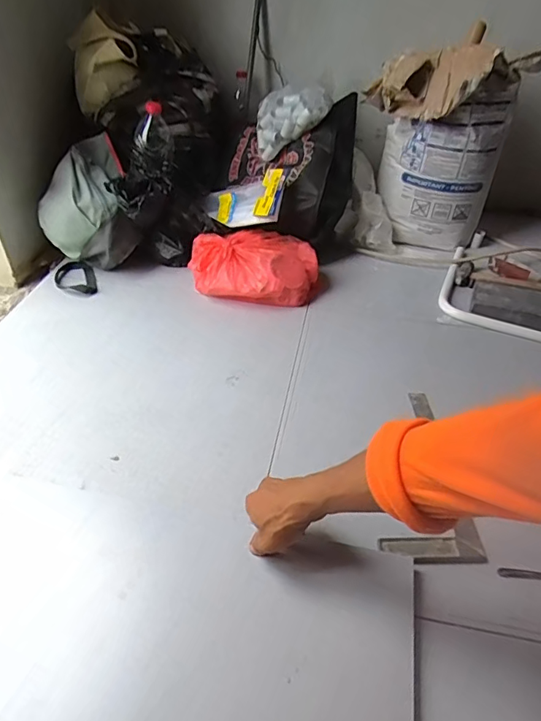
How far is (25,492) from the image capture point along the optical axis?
68.2 centimetres

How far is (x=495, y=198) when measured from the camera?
53.47 inches

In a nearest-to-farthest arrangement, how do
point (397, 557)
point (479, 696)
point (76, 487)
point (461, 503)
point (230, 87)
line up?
point (461, 503), point (479, 696), point (397, 557), point (76, 487), point (230, 87)

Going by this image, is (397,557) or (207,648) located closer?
(207,648)

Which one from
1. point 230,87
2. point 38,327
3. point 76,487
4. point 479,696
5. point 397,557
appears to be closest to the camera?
point 479,696

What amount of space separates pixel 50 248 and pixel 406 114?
0.864m

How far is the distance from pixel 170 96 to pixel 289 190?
38.5 cm

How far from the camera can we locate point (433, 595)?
1.963 ft

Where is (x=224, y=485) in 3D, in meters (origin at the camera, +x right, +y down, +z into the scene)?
(-0.067, 0.180, 0.710)

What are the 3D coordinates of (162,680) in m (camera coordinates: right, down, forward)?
(-0.112, 0.331, 0.508)

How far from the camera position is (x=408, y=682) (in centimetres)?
52.1

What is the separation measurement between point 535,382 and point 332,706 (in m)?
0.704

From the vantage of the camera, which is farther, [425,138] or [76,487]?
[425,138]

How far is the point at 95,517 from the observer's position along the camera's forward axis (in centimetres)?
64.5

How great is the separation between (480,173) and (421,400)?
61.0cm

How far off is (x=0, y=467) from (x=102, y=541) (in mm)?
220

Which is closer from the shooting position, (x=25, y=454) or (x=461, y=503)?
(x=461, y=503)

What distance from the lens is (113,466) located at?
73.3 centimetres

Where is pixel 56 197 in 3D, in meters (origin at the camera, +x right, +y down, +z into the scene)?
(-0.471, -0.359, 1.084)

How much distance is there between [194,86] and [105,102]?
0.212 m

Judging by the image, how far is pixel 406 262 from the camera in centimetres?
121.5

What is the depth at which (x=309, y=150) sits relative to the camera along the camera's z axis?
1133 millimetres

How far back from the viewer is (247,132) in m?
1.249
